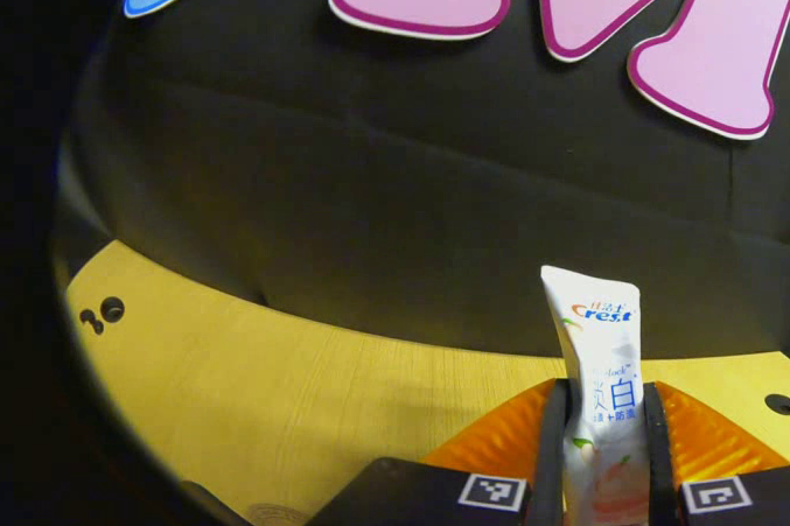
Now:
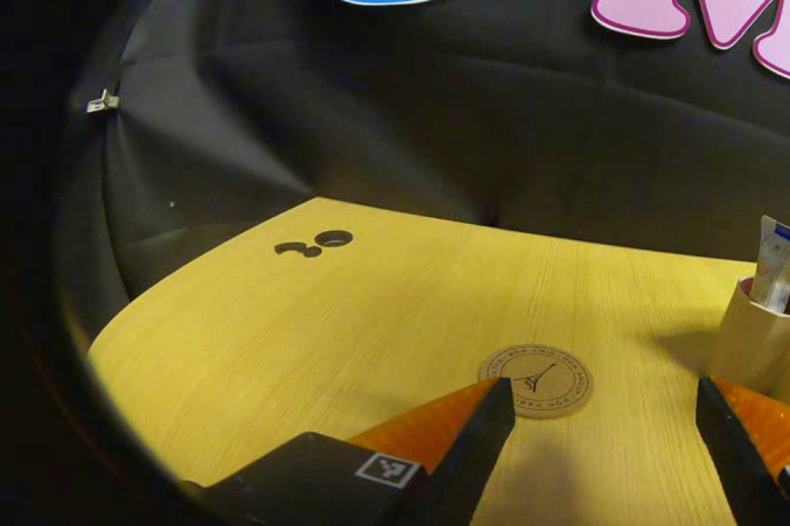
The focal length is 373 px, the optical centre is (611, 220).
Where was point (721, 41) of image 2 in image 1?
[567, 47]
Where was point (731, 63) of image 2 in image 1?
[581, 88]
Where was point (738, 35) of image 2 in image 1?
[600, 38]
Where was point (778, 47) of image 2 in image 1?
[674, 64]
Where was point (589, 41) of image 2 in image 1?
[326, 50]
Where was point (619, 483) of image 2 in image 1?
out of view
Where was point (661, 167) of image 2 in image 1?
[446, 262]
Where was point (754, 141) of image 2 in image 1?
[607, 222]
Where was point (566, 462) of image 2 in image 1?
out of view
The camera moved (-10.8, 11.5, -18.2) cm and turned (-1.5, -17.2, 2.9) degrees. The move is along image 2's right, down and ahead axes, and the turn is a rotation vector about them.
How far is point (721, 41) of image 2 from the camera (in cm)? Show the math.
Same point in image 1: (567, 47)
Lens distortion: too large to triangulate
Depth by eye ≈ 40.9 cm
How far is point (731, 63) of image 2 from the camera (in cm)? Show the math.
Same point in image 1: (581, 88)
Lens distortion: too large to triangulate
Depth by eye ≈ 42.9 cm
